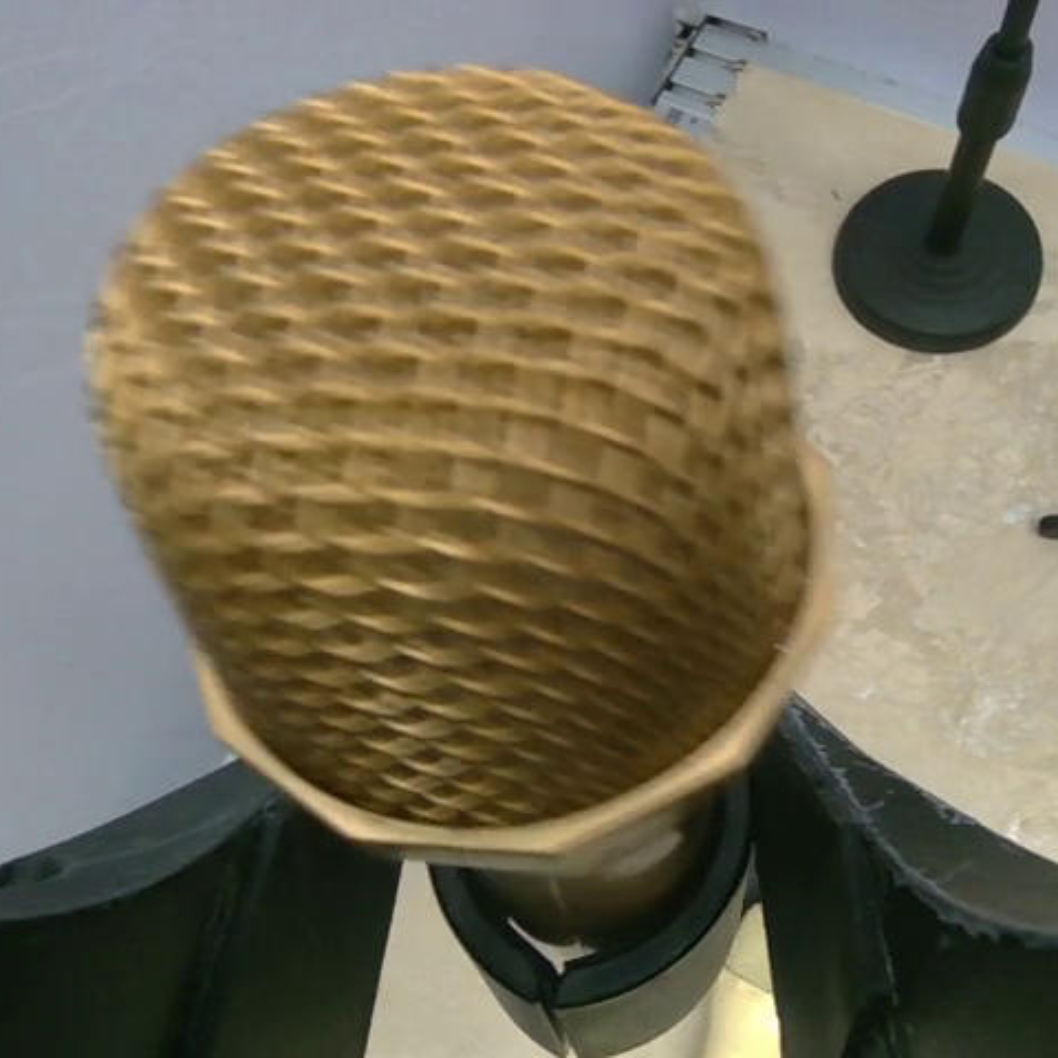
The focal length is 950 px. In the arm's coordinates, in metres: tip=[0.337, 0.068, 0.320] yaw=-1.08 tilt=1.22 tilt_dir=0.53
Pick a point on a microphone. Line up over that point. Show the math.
Microphone: at (466, 472)
Where the gripper would land: (583, 692)
Gap right in the image: about 0.006 m, after correcting for the viewing angle (in raw pixels, the point is left of the landing spot)
Gap up in the image: about -0.006 m, after correcting for the viewing angle (in raw pixels, the point is above the landing spot)
Image right, in the arm's axes = (cos(yaw), sin(yaw)) = (cos(-1.08), sin(-1.08)) = (0.471, -0.882)
Image up, in the arm's axes = (-sin(yaw), cos(yaw)) = (0.882, 0.471)
Move = gap right * image right + gap up * image up = 0.006 * (0.471, -0.882) + (-0.006) * (0.882, 0.471) = (-0.002, -0.008) m
New position = tip + move = (0.337, 0.068) + (-0.002, -0.008) = (0.335, 0.060) m
Length of the move = sqrt((-0.002)^2 + (-0.008)^2) = 0.008 m
Already lined up (within 0.02 m)? 0.008 < 0.02, so yes
